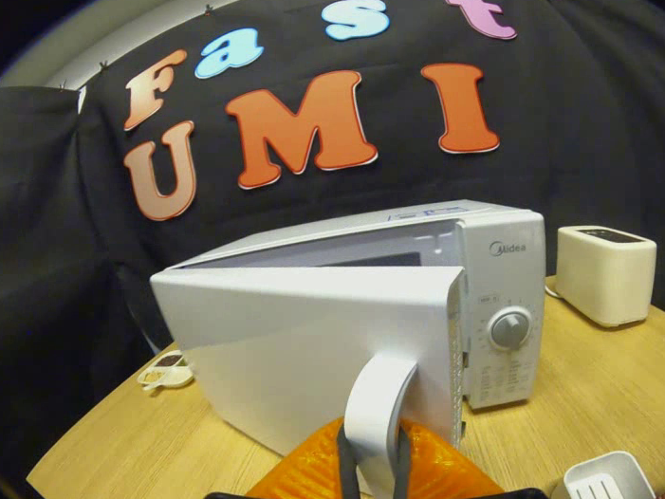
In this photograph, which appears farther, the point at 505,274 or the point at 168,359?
the point at 168,359

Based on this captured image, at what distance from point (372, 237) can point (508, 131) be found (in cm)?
61.1

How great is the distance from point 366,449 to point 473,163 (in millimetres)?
713

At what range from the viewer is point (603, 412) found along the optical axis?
0.18m

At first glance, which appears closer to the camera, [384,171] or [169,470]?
[169,470]

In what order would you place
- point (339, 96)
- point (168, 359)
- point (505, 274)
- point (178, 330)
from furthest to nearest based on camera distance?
point (339, 96) → point (168, 359) → point (178, 330) → point (505, 274)

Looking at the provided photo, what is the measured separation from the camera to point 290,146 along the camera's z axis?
715mm

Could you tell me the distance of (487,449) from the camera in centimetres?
20.3

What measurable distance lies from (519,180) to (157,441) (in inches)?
36.77

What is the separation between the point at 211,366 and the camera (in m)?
0.26

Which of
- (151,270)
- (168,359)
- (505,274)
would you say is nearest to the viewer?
(505,274)

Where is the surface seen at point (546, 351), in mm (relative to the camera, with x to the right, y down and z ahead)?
(300, 155, 325)

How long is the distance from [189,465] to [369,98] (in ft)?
2.85

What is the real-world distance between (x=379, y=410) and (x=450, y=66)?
0.84 meters

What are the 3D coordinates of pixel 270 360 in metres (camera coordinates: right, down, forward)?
(-0.042, 0.081, 0.182)

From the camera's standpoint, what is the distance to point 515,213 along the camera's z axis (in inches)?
8.47

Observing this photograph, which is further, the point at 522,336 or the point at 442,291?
the point at 522,336

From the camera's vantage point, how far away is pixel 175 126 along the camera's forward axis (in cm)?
74.3

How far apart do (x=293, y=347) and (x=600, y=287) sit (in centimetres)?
44.7

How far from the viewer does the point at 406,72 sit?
2.075 ft

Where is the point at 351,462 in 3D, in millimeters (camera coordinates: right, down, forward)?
(5, 89, 87)

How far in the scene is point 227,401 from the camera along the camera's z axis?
0.895ft

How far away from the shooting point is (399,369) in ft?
0.38
